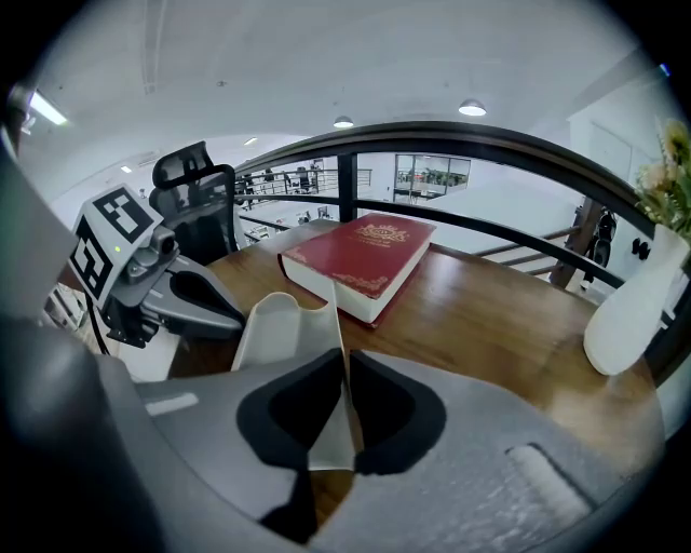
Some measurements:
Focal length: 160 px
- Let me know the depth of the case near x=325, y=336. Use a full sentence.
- Seen from the camera, the case near x=325, y=336 lies at a depth of 0.162m.
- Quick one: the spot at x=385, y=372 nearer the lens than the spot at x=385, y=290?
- yes
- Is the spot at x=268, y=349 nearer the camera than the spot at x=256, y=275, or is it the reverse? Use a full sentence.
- Between the spot at x=268, y=349 and the spot at x=256, y=275, the one that comes first in depth is the spot at x=268, y=349.
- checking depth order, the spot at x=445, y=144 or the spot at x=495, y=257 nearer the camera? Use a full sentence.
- Looking at the spot at x=445, y=144 and the spot at x=495, y=257, what sits nearer the lens is the spot at x=445, y=144.
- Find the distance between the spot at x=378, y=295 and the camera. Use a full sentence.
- As far as I can tell, the spot at x=378, y=295 is 0.150m from the camera.
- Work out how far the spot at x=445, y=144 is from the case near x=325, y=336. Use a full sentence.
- The distance separating the spot at x=445, y=144 and the case near x=325, y=336 is roughly 0.464m.
